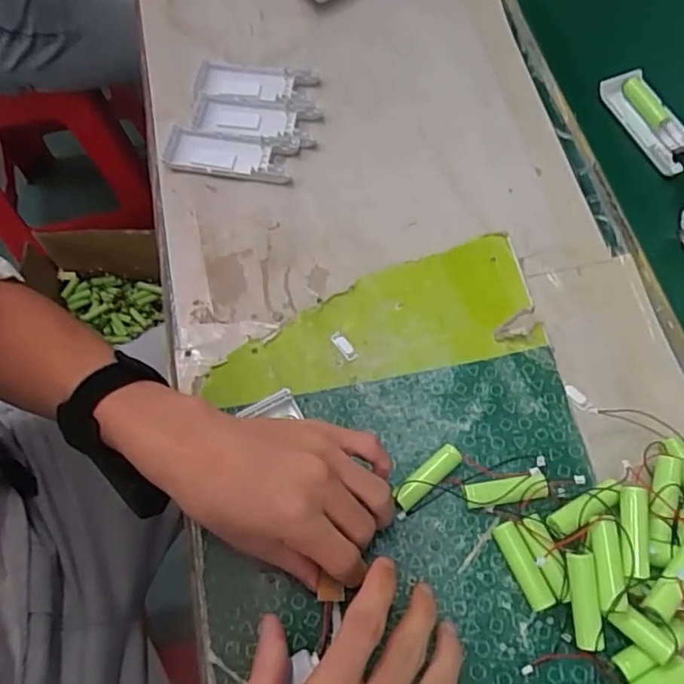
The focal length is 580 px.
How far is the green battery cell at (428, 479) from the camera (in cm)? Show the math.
Edges: (397, 504), (457, 449)
True span ≈ 5.0 cm
Span in pixels = √((457 - 397)² + (504 - 449)²) = 81 px
Depth = focal length × true span / span in pixels = 580 × 5.0 / 81 = 35.8 cm
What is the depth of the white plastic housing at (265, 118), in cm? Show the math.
Edges: (197, 99), (319, 121)
True span ≈ 10.3 cm
Span in pixels = √((319 - 197)² + (121 - 99)²) = 124 px
Depth = focal length × true span / span in pixels = 580 × 10.3 / 124 = 48.2 cm
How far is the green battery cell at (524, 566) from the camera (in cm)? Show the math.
Edges: (500, 524), (546, 609)
True span ≈ 5.6 cm
Span in pixels = √((546 - 500)² + (609 - 524)²) = 97 px
Depth = focal length × true span / span in pixels = 580 × 5.6 / 97 = 33.5 cm
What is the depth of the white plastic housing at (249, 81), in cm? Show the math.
Edges: (197, 76), (319, 84)
True span ≈ 10.5 cm
Span in pixels = √((319 - 197)² + (84 - 76)²) = 122 px
Depth = focal length × true span / span in pixels = 580 × 10.5 / 122 = 49.9 cm
